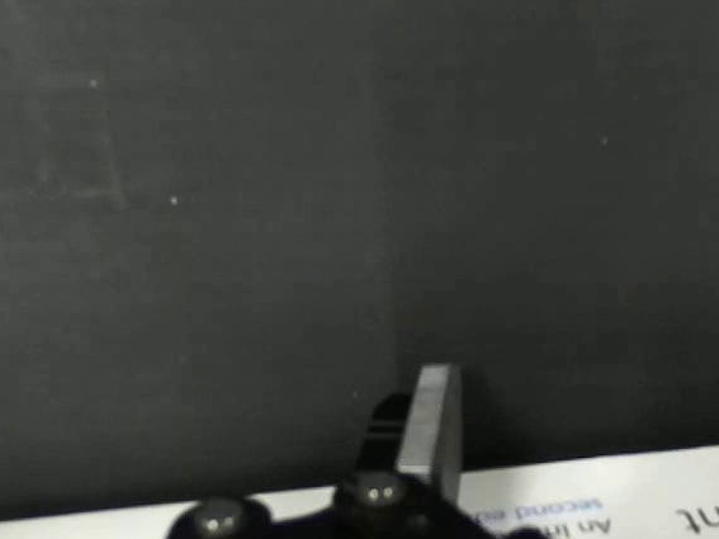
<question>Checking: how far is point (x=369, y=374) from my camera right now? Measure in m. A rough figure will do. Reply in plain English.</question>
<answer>In camera coordinates, point (x=369, y=374) has a depth of 0.16m.</answer>
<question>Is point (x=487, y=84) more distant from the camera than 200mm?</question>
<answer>Nope</answer>
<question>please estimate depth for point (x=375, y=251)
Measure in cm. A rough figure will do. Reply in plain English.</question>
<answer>The camera sees point (x=375, y=251) at a depth of 15cm.</answer>
